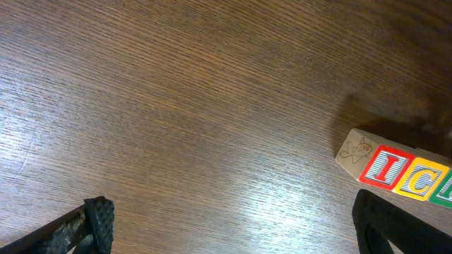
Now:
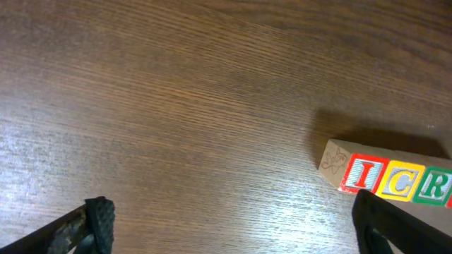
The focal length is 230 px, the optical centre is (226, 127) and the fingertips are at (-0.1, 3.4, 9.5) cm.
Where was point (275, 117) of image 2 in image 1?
[302, 97]
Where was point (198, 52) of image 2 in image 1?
[233, 14]
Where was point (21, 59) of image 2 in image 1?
out of view
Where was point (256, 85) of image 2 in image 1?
[288, 59]
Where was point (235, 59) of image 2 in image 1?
[271, 28]
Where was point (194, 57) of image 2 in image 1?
[228, 19]
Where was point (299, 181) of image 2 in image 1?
[314, 168]
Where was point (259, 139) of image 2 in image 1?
[281, 119]
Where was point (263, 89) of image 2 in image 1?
[294, 66]
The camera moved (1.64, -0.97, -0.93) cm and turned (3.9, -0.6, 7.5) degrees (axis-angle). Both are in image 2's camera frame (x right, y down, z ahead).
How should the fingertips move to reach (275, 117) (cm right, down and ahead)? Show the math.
Same point in image 1: (302, 97)
Lens distortion: small
Without the rotation = (302, 97) rotated by (-3.9, 0.6, -7.5) degrees = (301, 103)
Shift in x = 301 - 275 = 26 px
Pixels from centre = 301 - 226 = 75 px
Depth = (focal length * move right - pixels from centre * move ahead) / shift = (230 * 1.64 - 75 * (-0.93)) / 26 = (377.2 - (-69.75)) / 26 = 446.95 / 26 = 17.2 cm
Right of the camera = (x - centre x) * depth / focal length = (275 - 226) * 17.2 / 230 = 3.7 cm
Down from the camera = (y - centre y) * depth / focal length = (117 - 127) * 17.2 / 230 = -0.7 cm
From the fingertips = (right, down, depth) - fingertips = (3.7, -0.7, 17.2) - (-0.1, 3.4, 9.5) = (3.8, -4.1, 7.7) cm
If I closed now, would that point be between the fingertips? no
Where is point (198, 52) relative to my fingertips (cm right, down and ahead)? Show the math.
Same point in image 1: (233, 14)
Lens distortion: small
Without the rotation = (233, 14) rotated by (-3.9, 0.6, -7.5) degrees = (222, 33)
Shift in x = 222 - 198 = 24 px
Pixels from centre = 222 - 226 = -4 px
Depth = (focal length * move right - pixels from centre * move ahead) / shift = (230 * 1.64 - (-4) * (-0.93)) / 24 = (377.2 - 3.72) / 24 = 373.48 / 24 = 15.6 cm
Right of the camera = (x - centre x) * depth / focal length = (198 - 226) * 15.6 / 230 = -1.9 cm
Down from the camera = (y - centre y) * depth / focal length = (52 - 127) * 15.6 / 230 = -5.1 cm
From the fingertips = (right, down, depth) - fingertips = (-1.9, -5.1, 15.6) - (-0.1, 3.4, 9.5) = (-1.8, -8.5, 6.1) cm
If I closed now, would that point be between the fingertips? no
